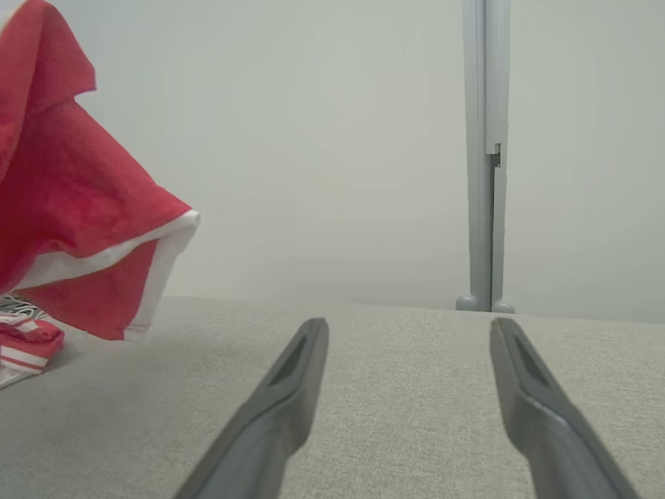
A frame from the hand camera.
Q: Guess how far pixel (37, 59) is from the lens. No need to be exact. Reply in plain English.
A: Approximately 9 inches.
Q: What distance is pixel (582, 254) from the camera at? No need to be exact. Reply in plain English.
A: About 23 inches.
Q: What is the distance between pixel (37, 59) and pixel (582, 254), measured point to point? No need to be exact. Reply in plain English.
A: Close to 25 inches.
